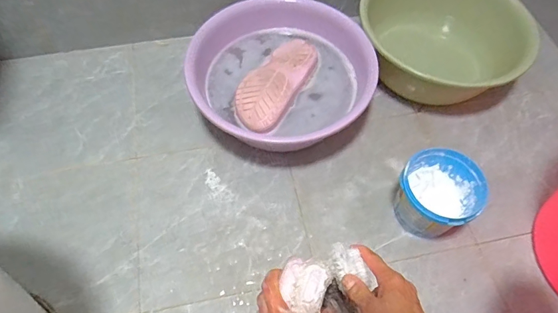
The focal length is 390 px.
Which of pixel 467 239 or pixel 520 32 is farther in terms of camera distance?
pixel 520 32

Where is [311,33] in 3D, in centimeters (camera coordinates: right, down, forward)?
(6.8, -25.9, 81.4)

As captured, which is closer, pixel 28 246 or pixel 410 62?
pixel 28 246

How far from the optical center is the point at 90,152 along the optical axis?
30.71 inches

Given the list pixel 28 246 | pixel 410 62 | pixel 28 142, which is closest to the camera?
pixel 28 246

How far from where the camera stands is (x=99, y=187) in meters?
0.74

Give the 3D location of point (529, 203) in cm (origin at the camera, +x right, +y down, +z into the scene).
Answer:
(47.4, 9.0, 73.2)

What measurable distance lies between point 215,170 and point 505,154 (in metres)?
0.58

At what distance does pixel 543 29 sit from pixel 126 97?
1.00 m

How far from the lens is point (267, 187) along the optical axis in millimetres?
747

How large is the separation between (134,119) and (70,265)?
0.31 meters

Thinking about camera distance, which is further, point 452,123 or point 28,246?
point 452,123

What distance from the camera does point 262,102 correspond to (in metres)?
0.71

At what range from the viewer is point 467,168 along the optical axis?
2.127 ft

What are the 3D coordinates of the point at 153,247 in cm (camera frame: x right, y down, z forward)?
(-22.2, 16.1, 68.4)

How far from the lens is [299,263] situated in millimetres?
456

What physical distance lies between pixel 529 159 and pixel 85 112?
0.92m

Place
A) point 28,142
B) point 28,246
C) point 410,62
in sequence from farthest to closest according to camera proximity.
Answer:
point 410,62 → point 28,142 → point 28,246

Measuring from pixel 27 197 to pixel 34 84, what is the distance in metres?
0.27

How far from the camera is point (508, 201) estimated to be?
73.0 cm

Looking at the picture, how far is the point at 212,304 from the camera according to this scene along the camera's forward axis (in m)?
0.65

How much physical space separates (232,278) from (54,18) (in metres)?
0.67

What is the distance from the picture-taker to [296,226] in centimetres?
70.8
